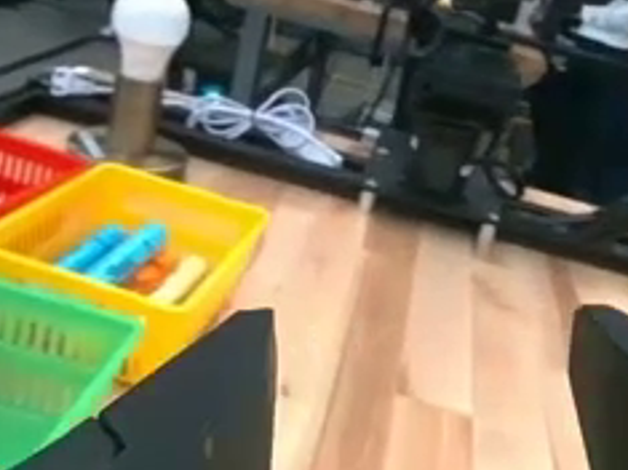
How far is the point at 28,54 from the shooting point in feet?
13.508

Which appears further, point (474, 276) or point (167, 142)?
point (167, 142)

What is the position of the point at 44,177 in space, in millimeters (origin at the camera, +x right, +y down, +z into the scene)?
(-170, -37, 556)

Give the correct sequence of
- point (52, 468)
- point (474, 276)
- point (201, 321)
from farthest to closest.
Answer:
point (474, 276)
point (201, 321)
point (52, 468)

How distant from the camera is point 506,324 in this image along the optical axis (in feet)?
1.987

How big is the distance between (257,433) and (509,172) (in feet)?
2.291

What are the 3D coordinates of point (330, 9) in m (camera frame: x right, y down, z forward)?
(0.040, -0.537, 2.041)

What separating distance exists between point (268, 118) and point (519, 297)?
0.978 ft

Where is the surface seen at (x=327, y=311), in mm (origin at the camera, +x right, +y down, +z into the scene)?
(9, 49, 563)

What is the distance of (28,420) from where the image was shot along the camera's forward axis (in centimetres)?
39.5

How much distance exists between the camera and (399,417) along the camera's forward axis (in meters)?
0.469

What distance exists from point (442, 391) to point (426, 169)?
0.294 meters

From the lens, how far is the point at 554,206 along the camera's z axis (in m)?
0.881

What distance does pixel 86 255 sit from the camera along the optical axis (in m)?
0.503

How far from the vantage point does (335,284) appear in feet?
1.982

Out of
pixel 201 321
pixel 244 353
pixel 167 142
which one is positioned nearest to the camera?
pixel 244 353

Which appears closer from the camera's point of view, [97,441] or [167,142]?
[97,441]

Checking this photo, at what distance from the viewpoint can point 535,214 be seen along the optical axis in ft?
2.605

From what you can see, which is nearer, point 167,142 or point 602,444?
point 602,444

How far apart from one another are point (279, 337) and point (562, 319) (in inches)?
9.18

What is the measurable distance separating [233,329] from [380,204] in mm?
677

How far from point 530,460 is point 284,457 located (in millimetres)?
136

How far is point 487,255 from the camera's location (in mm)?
720
